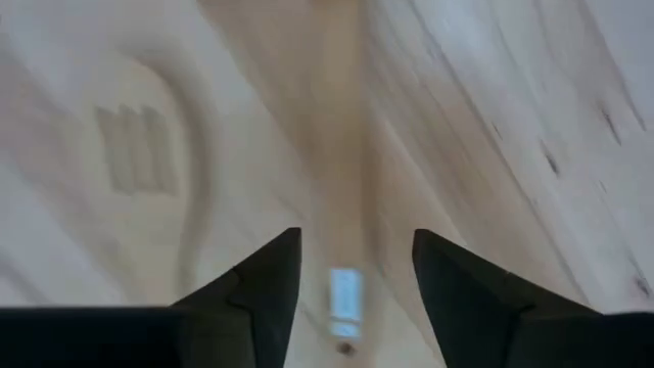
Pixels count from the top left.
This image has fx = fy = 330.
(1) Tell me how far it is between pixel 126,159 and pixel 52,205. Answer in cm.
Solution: Around 6 cm, point to point.
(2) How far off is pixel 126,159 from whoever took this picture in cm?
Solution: Its depth is about 17 cm.
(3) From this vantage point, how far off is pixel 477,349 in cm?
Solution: I'd say 7 cm.
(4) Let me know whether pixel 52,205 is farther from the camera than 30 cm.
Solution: no
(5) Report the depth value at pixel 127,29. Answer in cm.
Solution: Maybe 15 cm.
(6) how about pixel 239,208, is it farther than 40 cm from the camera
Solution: no
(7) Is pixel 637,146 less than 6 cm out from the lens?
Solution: no
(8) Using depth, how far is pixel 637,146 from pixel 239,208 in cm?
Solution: I'd say 18 cm.
